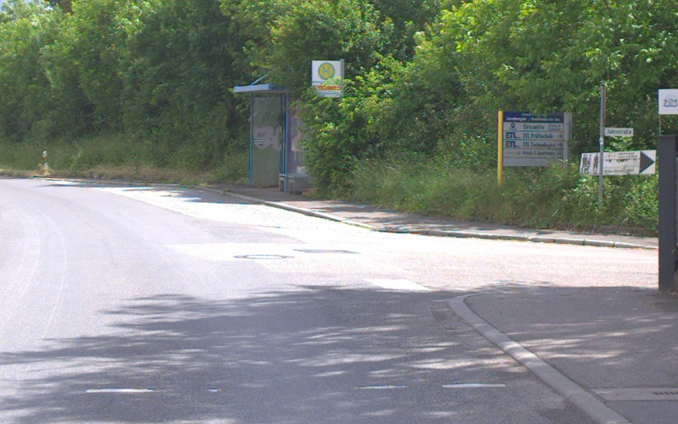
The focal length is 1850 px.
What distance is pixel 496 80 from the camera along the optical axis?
40569 mm

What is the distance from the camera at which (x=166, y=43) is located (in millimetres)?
63031

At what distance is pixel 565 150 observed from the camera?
36.2 metres

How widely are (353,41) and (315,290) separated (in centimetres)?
2782

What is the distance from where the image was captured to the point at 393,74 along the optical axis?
45.6 meters

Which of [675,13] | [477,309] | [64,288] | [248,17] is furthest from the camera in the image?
[248,17]

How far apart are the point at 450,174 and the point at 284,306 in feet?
76.0

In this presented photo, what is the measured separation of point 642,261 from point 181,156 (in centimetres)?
4210

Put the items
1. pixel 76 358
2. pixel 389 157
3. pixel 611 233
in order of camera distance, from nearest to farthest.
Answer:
pixel 76 358, pixel 611 233, pixel 389 157

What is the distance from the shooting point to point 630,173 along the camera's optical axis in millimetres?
34317

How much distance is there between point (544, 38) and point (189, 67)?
91.3ft

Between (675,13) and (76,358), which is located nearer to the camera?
(76,358)

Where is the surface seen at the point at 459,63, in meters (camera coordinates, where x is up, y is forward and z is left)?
(3.37, 42.35, -2.77)

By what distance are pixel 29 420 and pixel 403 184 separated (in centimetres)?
3222

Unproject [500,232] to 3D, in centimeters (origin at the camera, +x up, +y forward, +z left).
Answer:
(-35, 3287, -286)

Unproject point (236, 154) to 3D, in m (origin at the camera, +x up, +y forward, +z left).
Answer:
(1.92, 62.08, 3.44)

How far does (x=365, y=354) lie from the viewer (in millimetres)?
12610

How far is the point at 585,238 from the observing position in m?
32.0

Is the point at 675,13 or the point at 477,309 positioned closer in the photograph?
the point at 477,309

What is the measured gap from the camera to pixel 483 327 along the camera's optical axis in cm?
1449

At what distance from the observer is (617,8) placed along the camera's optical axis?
35912 mm

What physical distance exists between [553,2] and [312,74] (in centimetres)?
1025

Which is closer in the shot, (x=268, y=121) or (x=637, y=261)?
(x=637, y=261)
